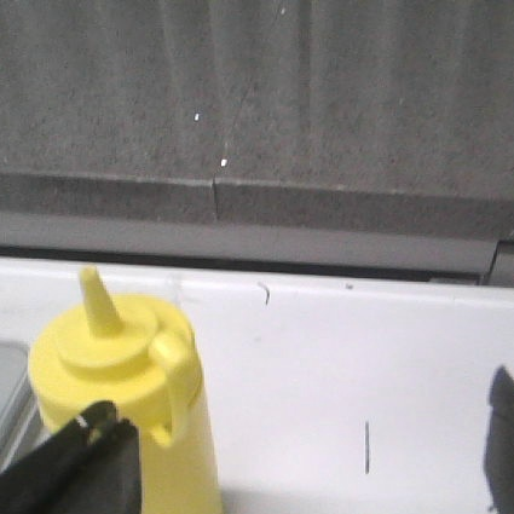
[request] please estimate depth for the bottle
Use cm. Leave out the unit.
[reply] 20.9
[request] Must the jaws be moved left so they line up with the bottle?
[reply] Yes
